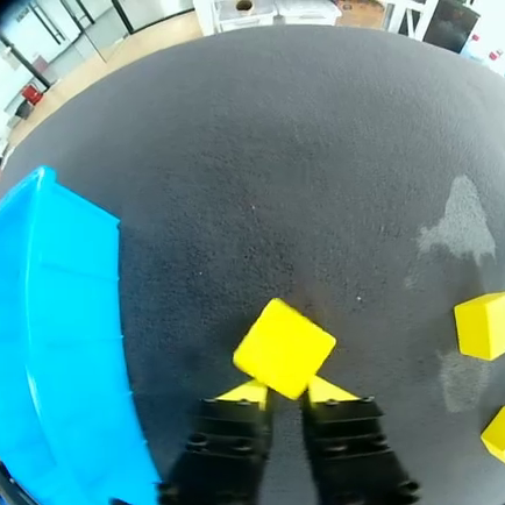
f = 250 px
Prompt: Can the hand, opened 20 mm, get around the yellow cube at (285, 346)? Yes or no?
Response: no

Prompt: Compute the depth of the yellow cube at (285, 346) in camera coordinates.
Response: 10 cm

